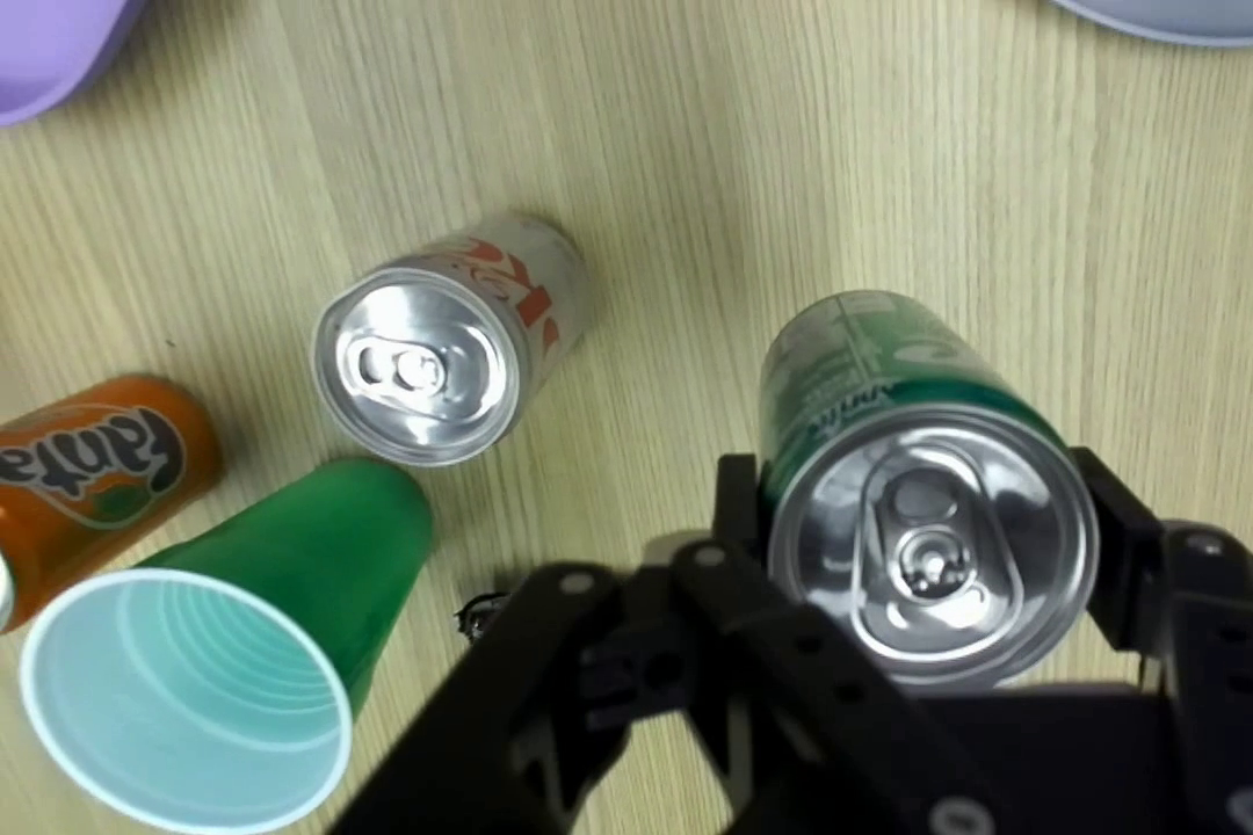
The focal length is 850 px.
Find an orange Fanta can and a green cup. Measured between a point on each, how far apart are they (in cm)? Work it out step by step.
Orange Fanta can: pixel (103, 452), depth ≈ 28.2 cm
Green cup: pixel (302, 538), depth ≈ 26.9 cm
Difference across the image ≈ 7.7 cm
Depth difference = 28.2 − 26.9 = 1.3 cm
Distance = √(difference across the image² + depth difference²) = √(7.7² + 1.3²) = 7.8 cm
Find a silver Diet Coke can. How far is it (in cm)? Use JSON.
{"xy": [418, 367], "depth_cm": 22.0}
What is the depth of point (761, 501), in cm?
14.3
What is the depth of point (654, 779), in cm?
39.7
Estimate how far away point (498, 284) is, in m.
0.227
